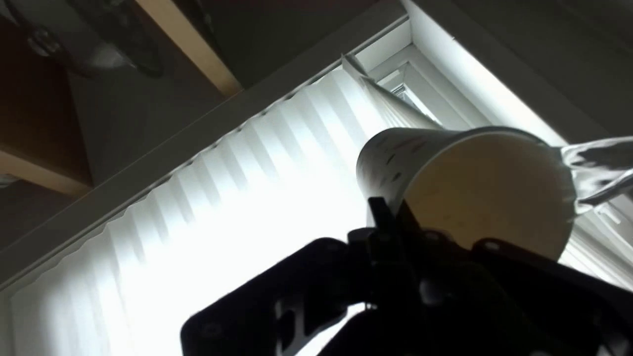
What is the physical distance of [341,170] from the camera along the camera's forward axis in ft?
2.501

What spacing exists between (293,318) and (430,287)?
4.2 centimetres

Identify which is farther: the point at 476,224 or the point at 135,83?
the point at 135,83

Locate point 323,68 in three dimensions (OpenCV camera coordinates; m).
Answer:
(0.009, -0.250, 0.816)

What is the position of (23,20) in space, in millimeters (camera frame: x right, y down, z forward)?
(-620, -336, 764)

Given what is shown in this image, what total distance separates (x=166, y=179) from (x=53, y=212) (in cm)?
33.4

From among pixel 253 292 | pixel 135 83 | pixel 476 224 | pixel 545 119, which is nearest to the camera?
pixel 253 292

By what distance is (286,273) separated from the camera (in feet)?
0.344

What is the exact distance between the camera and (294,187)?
78.3 cm

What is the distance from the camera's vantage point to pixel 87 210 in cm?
90.8

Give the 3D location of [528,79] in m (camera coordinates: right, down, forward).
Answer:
(0.355, -0.169, 0.614)

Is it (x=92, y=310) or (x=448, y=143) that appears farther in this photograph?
(x=92, y=310)

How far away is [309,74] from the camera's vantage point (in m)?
0.823

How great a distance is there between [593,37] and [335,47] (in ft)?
1.555

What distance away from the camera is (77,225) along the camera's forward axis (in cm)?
90.2

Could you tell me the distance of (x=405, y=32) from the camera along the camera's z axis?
81.5 cm

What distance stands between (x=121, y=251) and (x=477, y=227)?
0.872 meters

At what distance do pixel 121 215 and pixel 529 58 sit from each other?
94.4 centimetres

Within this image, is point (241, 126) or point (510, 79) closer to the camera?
point (510, 79)

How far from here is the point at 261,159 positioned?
2.718ft

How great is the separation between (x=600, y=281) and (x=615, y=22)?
2.145 feet

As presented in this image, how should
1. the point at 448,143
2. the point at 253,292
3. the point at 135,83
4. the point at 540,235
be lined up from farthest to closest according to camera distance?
the point at 135,83 → the point at 540,235 → the point at 448,143 → the point at 253,292

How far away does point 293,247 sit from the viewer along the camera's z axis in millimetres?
743
